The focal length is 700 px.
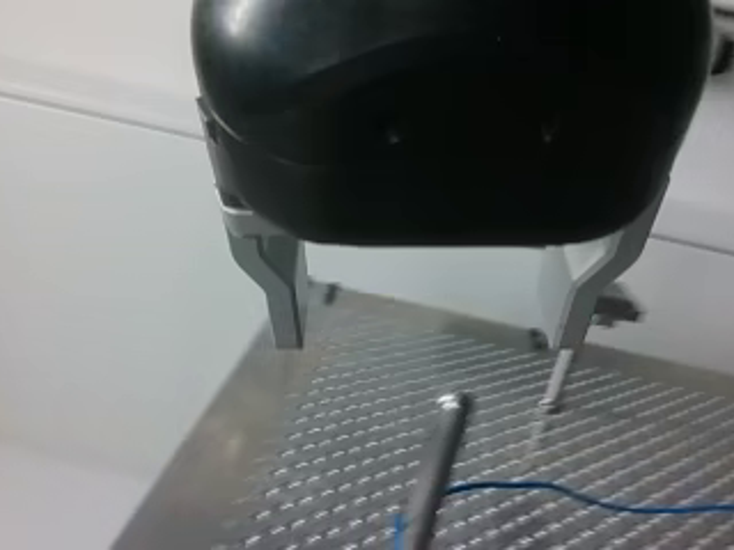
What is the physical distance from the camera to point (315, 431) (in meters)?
0.466

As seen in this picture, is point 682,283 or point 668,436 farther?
point 682,283

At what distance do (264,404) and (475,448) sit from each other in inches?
5.94

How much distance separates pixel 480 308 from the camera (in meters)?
1.182

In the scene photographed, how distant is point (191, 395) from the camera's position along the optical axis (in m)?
1.308

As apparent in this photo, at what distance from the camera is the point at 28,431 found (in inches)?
54.05

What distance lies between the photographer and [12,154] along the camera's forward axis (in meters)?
1.198

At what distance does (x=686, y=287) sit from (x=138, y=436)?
1.028 m

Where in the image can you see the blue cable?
(625, 507)

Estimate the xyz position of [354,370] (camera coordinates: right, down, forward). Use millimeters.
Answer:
(-10, 77, 558)

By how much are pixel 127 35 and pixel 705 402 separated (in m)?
1.097

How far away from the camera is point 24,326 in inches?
51.15

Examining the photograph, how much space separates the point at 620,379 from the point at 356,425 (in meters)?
0.291

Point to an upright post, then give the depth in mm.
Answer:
(436, 459), 219 mm

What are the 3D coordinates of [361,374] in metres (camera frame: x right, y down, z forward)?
(-0.005, 0.080, 0.553)

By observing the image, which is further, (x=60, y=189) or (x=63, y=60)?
(x=63, y=60)

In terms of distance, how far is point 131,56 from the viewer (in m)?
1.258

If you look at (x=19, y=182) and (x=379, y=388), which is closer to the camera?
(x=379, y=388)

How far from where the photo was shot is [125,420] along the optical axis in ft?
4.399
